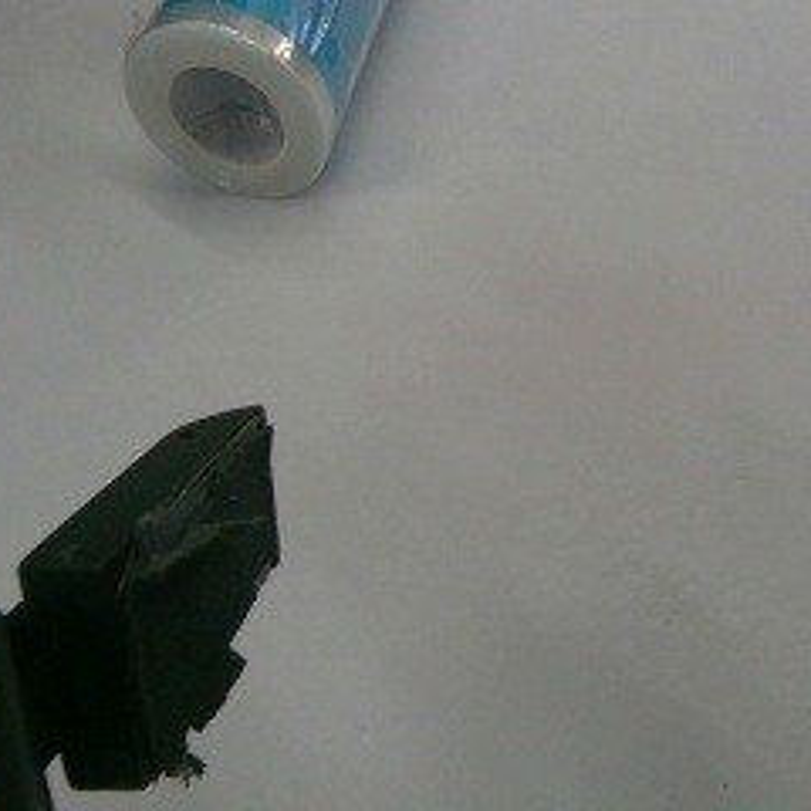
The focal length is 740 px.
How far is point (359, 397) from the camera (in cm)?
19.9
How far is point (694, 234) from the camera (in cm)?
22.8
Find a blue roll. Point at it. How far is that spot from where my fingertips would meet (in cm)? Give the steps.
Where the fingertips would meet: pixel (563, 447), depth ~ 11.2 cm
Blue roll: pixel (241, 65), depth ~ 20.2 cm
Ahead = object depth - fingertip depth = 20.2 - 11.2 = 9.0 cm
Right of the fingertips ~ -8.2 cm
Down from the fingertips ~ -10.0 cm
Distance = sqrt(ahead**2 + right**2 + down**2) = sqrt(9.0**2 + (-8.2)**2 + (-10.0)**2) = 15.8 cm
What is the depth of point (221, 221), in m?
0.236
